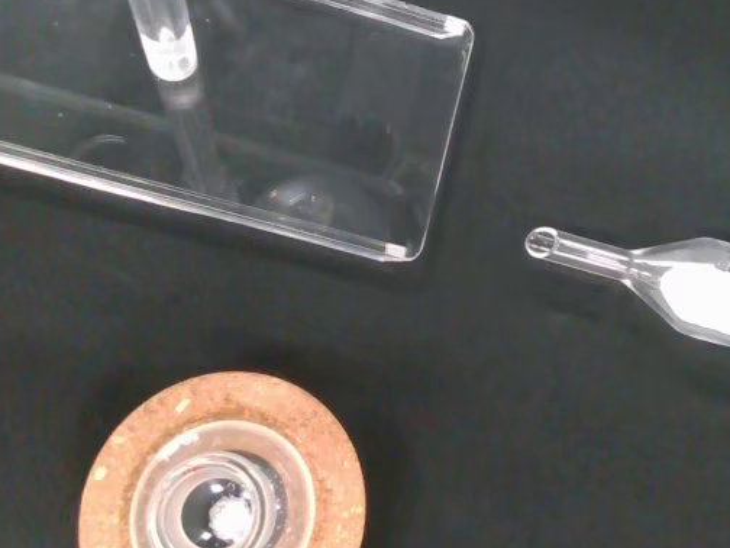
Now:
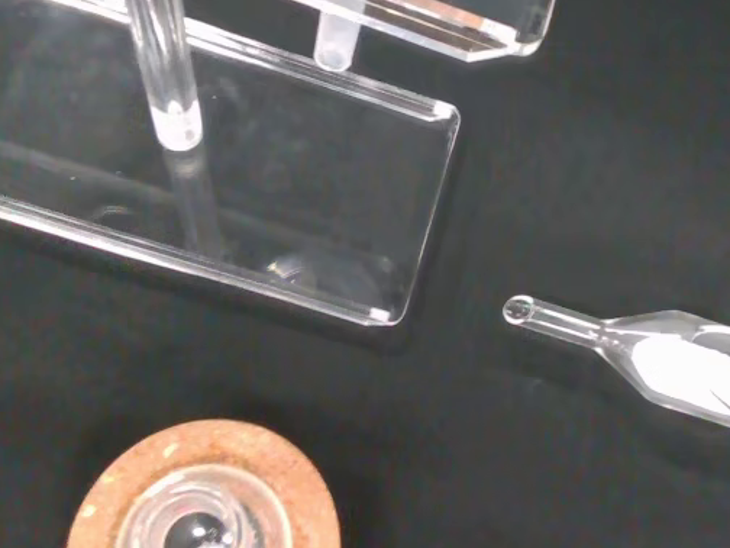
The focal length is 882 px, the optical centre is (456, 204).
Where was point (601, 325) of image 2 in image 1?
[630, 256]
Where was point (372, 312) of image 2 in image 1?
[388, 248]
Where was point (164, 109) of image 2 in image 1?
[155, 37]
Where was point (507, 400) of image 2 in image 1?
[532, 336]
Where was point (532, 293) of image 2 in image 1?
[555, 224]
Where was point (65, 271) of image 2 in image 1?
[59, 214]
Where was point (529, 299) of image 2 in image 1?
[553, 231]
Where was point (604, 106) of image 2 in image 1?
[627, 18]
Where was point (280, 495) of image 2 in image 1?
[300, 447]
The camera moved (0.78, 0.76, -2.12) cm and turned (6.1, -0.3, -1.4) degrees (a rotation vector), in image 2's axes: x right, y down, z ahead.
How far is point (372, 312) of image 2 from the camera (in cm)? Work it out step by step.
In image 1: (388, 248)
Lens distortion: small
Without the rotation = (388, 248) rotated by (-6.1, 0.3, 1.4) degrees = (390, 341)
Parallax in y = 341 − 312 = 29 px
Pixels from centre = 341 − 204 = 137 px
Depth = (focal length × move down − pixels from centre × move ahead) ÷ parallax = (882 × 0.76 − 137 × (-2.12)) ÷ 29 = (670.32 − (-290.44)) ÷ 29 = 960.76 ÷ 29 = 33.1 cm
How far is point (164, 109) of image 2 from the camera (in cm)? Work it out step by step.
In image 1: (155, 37)
Lens distortion: small
Without the rotation = (155, 37) rotated by (-6.1, 0.3, 1.4) degrees = (167, 126)
Parallax in y = 126 − 109 = 17 px
Pixels from centre = 126 − 204 = -78 px
Depth = (focal length × move down − pixels from centre × move ahead) ÷ parallax = (882 × 0.76 − (-78) × (-2.12)) ÷ 17 = (670.32 − 165.36) ÷ 17 = 504.96 ÷ 17 = 29.7 cm
